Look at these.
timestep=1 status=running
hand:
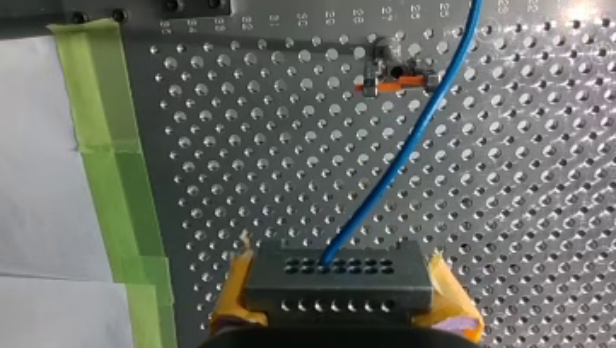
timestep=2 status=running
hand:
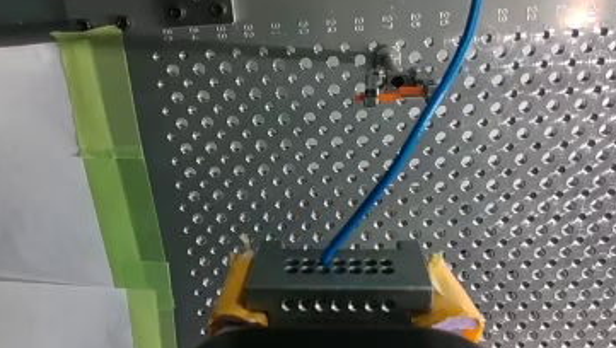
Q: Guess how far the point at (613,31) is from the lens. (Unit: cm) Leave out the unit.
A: 35.6
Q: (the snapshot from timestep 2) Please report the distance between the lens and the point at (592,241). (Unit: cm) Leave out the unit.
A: 40.4
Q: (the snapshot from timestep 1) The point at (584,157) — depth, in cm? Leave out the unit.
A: 38.3
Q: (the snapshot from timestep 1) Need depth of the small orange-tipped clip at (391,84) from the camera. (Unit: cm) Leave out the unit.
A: 22.3
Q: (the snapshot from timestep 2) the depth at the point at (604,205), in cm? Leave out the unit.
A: 39.4
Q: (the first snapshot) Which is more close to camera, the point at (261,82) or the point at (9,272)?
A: point at (261,82)
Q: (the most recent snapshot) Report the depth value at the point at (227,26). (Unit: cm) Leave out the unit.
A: 38.0
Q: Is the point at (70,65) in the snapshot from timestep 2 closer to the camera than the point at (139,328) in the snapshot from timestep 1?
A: yes
